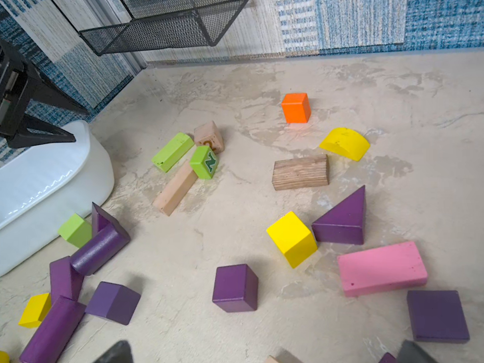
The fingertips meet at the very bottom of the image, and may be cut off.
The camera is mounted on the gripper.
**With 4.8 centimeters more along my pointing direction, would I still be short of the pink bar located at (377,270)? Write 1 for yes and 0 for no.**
1

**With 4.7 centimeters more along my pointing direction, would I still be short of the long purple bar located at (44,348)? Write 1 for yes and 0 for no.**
1

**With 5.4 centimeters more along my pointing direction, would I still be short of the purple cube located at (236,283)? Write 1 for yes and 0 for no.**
1

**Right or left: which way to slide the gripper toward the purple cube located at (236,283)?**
left

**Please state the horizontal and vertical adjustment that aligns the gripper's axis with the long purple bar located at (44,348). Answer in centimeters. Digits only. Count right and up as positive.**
[-21.6, -14.3]

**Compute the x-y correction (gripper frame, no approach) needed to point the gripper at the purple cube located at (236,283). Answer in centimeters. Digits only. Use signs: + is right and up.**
[-2.6, -6.5]

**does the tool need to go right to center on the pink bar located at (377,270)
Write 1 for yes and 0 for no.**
1

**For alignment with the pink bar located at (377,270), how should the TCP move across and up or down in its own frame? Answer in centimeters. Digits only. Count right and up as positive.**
[8.5, -4.5]

